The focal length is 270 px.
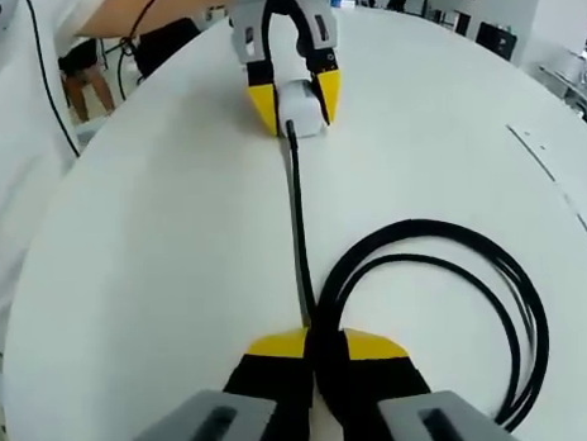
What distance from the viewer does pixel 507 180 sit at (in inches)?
8.02

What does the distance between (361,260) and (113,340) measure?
16.0 centimetres

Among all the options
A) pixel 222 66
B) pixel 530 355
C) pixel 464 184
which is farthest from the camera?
pixel 222 66

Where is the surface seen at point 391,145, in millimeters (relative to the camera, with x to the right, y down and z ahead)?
(91, -71, 233)

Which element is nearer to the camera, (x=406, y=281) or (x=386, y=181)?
(x=406, y=281)

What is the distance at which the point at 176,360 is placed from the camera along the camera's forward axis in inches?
4.68

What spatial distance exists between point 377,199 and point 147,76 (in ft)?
4.84

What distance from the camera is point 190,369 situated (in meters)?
0.12

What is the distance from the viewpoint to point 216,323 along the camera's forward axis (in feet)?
0.44

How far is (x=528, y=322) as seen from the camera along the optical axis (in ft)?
0.38

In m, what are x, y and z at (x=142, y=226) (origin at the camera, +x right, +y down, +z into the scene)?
(-0.113, 0.005, 0.176)

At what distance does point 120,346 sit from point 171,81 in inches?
15.15

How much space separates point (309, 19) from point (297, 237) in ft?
0.61

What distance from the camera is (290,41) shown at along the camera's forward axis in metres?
0.49

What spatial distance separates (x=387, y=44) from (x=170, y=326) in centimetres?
67.3

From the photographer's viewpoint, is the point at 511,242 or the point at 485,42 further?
the point at 485,42

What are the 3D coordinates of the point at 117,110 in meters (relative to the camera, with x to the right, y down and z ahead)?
(-0.265, -0.156, 0.307)

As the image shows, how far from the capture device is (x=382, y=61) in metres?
0.41

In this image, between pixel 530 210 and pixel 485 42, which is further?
pixel 485 42

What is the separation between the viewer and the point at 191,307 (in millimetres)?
139

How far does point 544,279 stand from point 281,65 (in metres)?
0.43

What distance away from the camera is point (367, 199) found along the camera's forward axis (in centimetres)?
18.8

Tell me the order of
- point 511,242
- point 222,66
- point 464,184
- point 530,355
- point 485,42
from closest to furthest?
point 530,355 < point 511,242 < point 464,184 < point 222,66 < point 485,42
